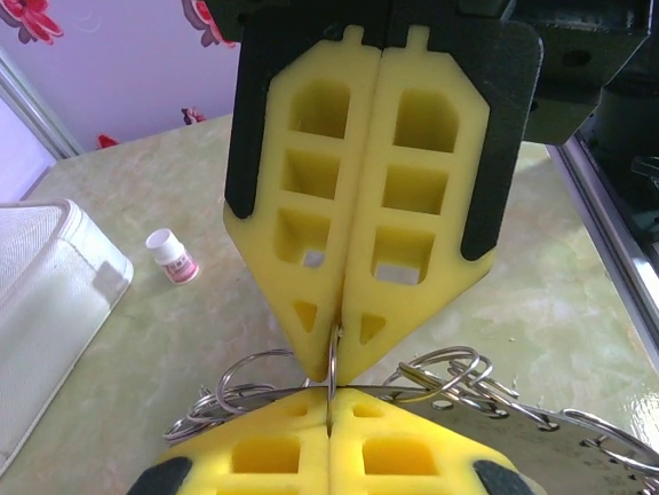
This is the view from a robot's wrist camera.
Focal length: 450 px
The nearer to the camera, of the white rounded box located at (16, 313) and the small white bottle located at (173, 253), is the white rounded box.
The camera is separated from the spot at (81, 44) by 66 cm.
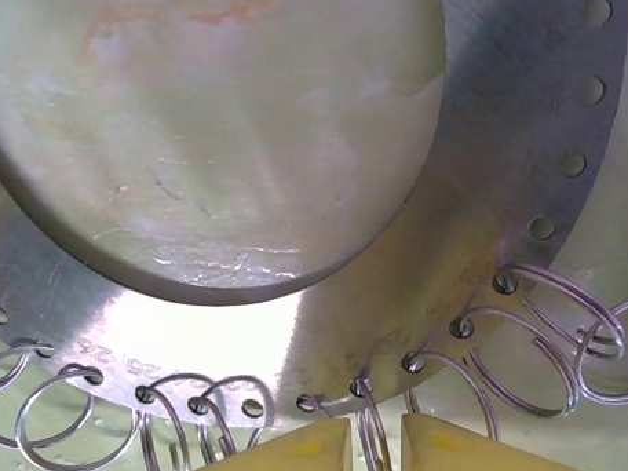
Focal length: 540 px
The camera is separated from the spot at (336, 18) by 9 cm.
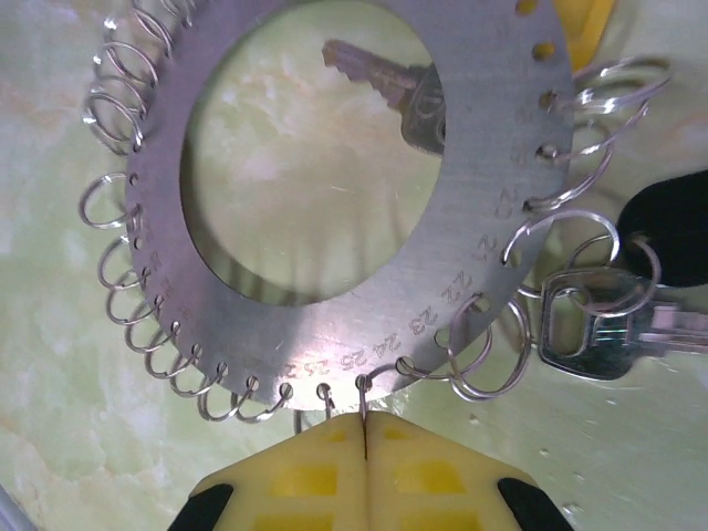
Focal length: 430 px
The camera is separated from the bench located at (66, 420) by 17 cm.
